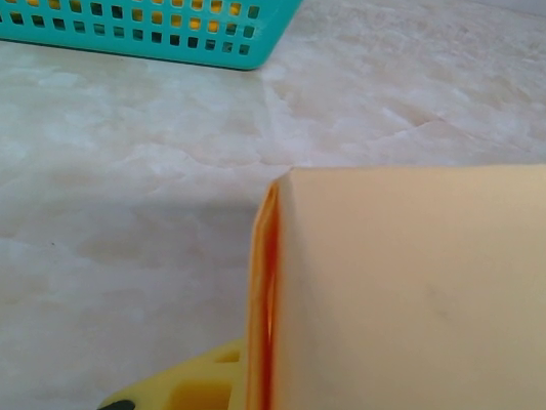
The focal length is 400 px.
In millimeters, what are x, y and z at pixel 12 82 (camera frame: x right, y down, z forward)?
(-140, -66, 214)

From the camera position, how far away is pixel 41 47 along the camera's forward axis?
239 mm

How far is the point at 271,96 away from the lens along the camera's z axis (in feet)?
0.857

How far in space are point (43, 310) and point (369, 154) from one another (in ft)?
0.618

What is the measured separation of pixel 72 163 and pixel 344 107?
6.82 inches

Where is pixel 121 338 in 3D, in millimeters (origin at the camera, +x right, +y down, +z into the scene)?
(-54, 48, 143)

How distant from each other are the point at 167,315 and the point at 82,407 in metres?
0.040

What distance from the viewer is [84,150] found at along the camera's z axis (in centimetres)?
19.6

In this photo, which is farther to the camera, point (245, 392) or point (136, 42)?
point (136, 42)

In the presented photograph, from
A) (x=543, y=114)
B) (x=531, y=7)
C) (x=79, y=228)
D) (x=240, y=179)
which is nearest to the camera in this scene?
(x=79, y=228)

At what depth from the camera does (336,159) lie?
236 mm

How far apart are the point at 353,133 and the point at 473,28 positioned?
0.282 meters

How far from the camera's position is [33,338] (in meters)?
0.135

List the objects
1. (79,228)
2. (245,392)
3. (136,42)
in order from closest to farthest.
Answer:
(245,392)
(79,228)
(136,42)

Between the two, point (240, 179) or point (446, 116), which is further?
point (446, 116)

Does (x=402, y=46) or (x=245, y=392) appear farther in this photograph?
(x=402, y=46)

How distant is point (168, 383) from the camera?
68 millimetres

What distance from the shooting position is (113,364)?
136 millimetres

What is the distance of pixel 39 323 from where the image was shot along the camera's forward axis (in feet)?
0.457

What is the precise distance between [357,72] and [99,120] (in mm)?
192

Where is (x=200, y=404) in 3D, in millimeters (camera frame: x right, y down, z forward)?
(-13, 36, 71)

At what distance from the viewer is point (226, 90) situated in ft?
0.837

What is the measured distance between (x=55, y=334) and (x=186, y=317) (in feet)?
0.149
